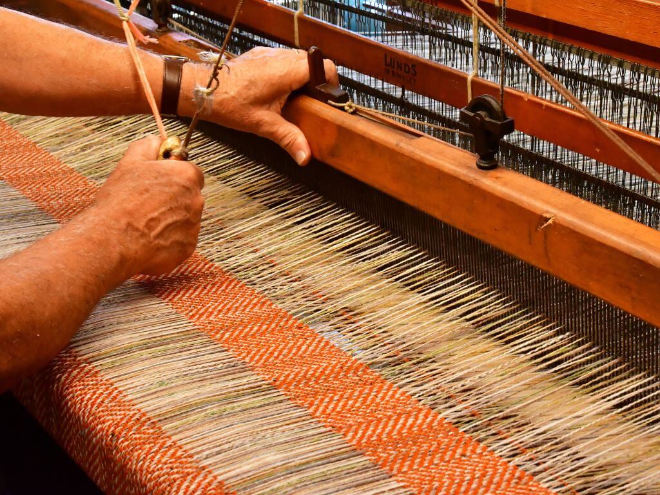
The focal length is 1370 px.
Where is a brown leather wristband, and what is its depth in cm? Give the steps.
Pixel: (171, 84)
Edge pixels: (168, 116), (174, 56)
Size in the image = √((174 − 168)² + (116 − 56)²) = 60 px
Real size ≈ 6.5 cm
Distance from the camera = focal length × real size ÷ size in the image = 1370 × 6.5 ÷ 60 = 148.4 cm
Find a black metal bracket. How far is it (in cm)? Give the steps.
Pixel: (487, 128)
Edge pixels: (483, 95), (491, 169)
Size in the image = √((491 − 483)² + (169 − 95)²) = 74 px
Real size ≈ 6.7 cm
Distance from the camera = focal length × real size ÷ size in the image = 1370 × 6.7 ÷ 74 = 124.0 cm
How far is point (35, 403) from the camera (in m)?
1.220
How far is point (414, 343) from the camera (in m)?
1.230
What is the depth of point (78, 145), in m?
1.641
